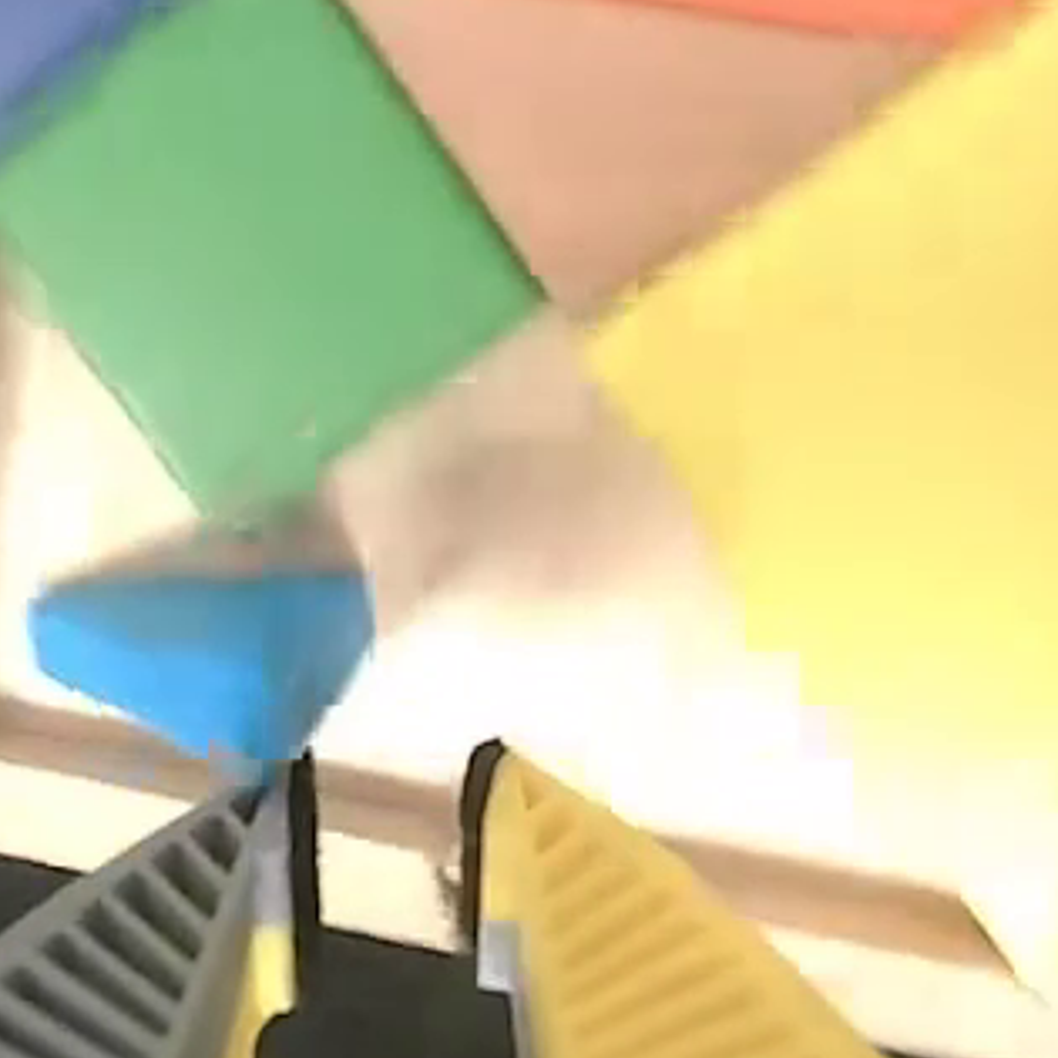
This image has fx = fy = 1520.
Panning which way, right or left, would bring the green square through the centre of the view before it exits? left
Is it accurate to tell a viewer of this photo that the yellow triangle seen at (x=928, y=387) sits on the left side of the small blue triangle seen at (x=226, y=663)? no
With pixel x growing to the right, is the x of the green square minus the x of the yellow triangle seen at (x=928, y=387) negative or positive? negative
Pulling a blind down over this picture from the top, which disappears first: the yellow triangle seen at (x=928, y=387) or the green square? the green square
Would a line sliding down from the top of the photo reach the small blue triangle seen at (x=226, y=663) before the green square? no
